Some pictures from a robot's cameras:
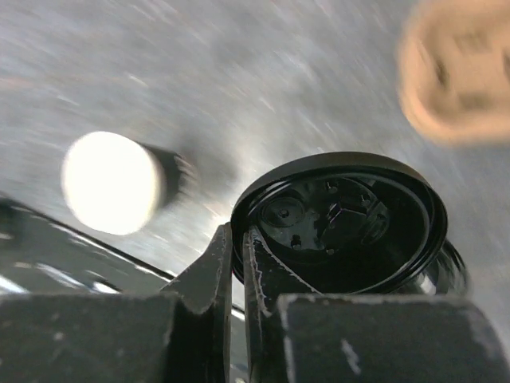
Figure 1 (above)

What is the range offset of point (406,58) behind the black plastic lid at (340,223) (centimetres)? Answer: 9.3 centimeters
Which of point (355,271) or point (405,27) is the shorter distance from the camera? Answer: Point (355,271)
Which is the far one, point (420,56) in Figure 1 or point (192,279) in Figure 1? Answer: Point (420,56) in Figure 1
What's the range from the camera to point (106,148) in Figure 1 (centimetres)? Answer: 29.7 centimeters
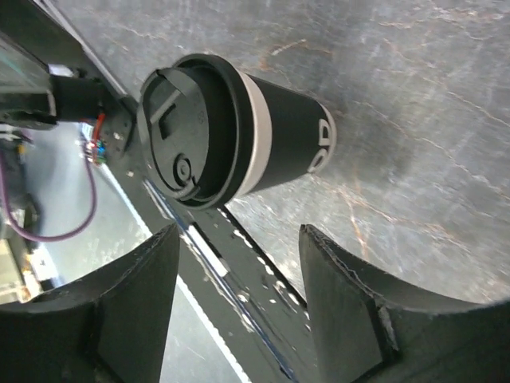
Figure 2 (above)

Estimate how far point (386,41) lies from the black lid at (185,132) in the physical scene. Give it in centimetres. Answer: 15.1 centimeters
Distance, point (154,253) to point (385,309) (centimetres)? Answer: 7.0 centimeters
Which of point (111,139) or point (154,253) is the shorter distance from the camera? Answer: Point (154,253)
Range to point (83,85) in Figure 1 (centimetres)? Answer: 43.0 centimeters
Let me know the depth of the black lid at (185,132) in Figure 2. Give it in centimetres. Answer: 18.1 centimeters
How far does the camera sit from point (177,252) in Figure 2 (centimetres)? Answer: 14.2 centimeters
